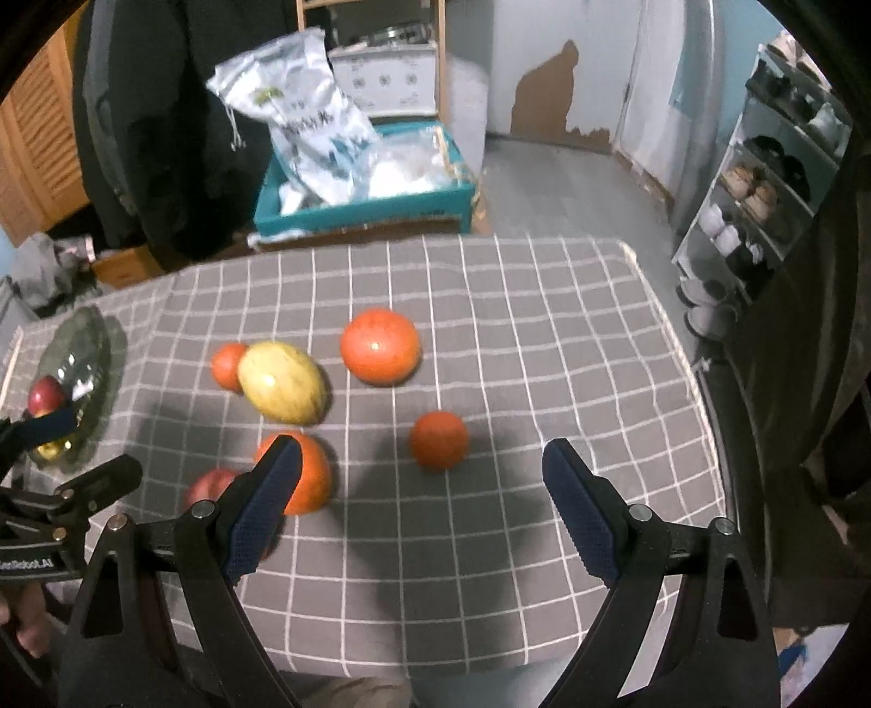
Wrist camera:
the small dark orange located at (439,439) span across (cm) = 4.5
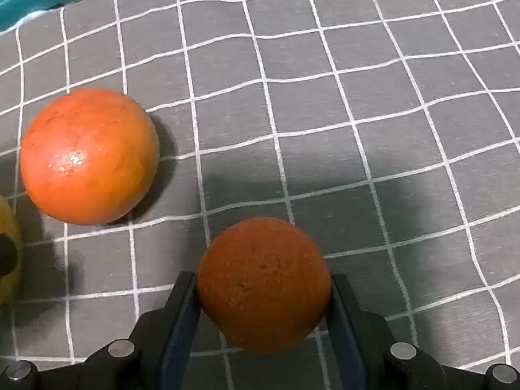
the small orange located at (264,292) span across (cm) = 4.0
